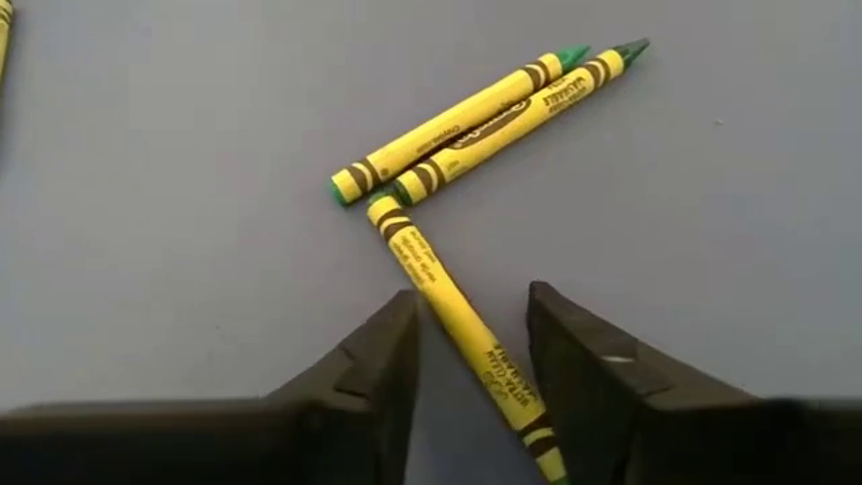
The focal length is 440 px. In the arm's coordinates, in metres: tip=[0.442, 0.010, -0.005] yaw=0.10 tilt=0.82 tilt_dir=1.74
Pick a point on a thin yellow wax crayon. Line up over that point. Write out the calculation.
Thin yellow wax crayon: at (451, 317)
Spot straight below the gripper: (473, 314)
Error right in the picture ~ -0.005 m
Error up in the picture ~ -0.001 m
Picture right, in the arm's axes = (cos(yaw), sin(yaw)) = (cos(0.10), sin(0.10)) = (0.995, 0.100)
Picture up, in the arm's axes = (-sin(yaw), cos(yaw)) = (-0.100, 0.995)
Move = error right * picture right + error up * picture up = -0.005 * (0.995, 0.100) + (-0.001) * (-0.100, 0.995) = (-0.005, -0.001) m
Goal = tip + move = (0.442, 0.010) + (-0.005, -0.001) = (0.437, 0.009) m
Distance to move = sqrt((-0.005)**2 + (-0.001)**2) = 0.005 m
Lined up before the move (within 0.02 m)? 0.005 < 0.02, so yes
